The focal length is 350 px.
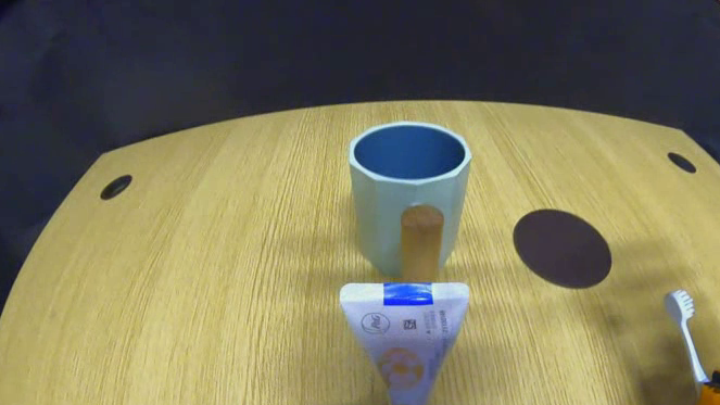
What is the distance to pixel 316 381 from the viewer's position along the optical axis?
219mm

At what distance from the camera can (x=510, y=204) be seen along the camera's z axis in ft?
1.120

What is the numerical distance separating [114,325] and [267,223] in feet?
0.683

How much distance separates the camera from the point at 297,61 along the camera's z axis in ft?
1.525

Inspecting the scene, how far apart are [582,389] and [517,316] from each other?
0.087m

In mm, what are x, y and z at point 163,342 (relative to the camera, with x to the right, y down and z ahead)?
(-184, 130, 255)

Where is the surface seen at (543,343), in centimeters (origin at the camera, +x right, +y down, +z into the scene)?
(14.2, 11.8, 21.9)

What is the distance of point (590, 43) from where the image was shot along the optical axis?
390mm

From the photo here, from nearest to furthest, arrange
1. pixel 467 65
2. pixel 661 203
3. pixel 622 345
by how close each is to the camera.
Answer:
pixel 622 345 < pixel 661 203 < pixel 467 65

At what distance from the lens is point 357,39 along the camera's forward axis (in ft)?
1.432

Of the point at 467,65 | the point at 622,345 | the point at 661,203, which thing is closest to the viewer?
the point at 622,345

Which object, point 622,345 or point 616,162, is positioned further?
point 616,162

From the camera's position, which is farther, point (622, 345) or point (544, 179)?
point (544, 179)

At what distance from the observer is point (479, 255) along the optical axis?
291mm

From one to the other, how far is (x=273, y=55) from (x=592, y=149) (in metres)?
0.480

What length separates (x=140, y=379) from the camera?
224 mm

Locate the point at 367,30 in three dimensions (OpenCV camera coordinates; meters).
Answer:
(0.002, -0.272, 0.426)

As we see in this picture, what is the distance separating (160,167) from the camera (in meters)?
0.486

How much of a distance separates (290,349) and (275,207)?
184 millimetres

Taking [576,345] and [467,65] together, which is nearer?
[576,345]

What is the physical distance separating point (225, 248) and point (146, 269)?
10.1 centimetres

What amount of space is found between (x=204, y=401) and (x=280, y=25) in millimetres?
494

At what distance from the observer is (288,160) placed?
0.447m
